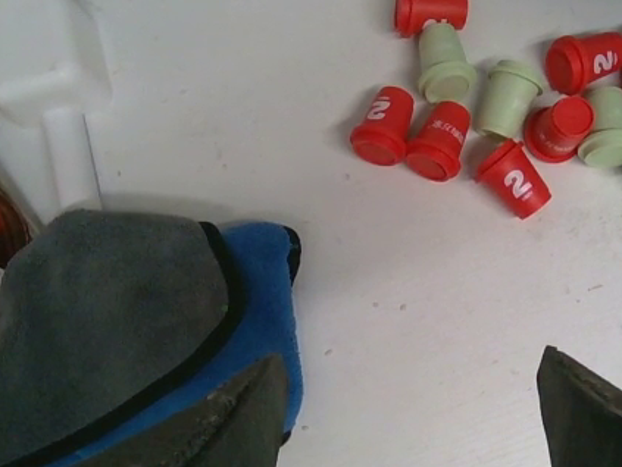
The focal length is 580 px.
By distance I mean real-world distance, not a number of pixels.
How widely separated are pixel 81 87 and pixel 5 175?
0.083 m

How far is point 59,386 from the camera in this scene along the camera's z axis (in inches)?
13.07

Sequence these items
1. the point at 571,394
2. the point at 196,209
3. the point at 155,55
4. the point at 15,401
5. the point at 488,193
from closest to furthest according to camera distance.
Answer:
the point at 571,394
the point at 15,401
the point at 488,193
the point at 196,209
the point at 155,55

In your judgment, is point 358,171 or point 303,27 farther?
point 303,27

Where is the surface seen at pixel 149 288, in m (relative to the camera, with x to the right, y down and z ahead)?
(-0.091, 0.032, 0.337)

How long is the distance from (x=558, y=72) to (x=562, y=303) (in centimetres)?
14.7

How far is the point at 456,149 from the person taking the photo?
0.347 metres

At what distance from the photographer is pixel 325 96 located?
1.284 ft

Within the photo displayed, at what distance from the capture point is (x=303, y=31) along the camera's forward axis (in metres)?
0.403

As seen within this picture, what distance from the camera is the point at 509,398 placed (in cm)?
33.7

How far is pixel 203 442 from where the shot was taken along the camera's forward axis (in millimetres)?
94

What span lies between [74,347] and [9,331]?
38 mm

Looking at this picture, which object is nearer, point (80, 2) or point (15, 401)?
point (15, 401)

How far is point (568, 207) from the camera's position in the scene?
1.166 ft

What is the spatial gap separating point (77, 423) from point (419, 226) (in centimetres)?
23.0

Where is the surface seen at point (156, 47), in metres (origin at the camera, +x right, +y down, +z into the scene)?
(-0.104, -0.126, 0.414)

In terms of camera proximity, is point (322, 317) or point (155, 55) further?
point (155, 55)

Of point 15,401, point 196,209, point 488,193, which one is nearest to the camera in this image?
point 15,401

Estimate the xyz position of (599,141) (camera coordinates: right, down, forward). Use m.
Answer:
(0.173, -0.056, 0.332)

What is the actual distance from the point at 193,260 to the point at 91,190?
0.100 m

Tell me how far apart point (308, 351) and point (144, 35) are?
0.244 metres

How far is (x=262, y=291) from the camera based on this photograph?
341mm

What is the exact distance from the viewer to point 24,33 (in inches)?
14.92
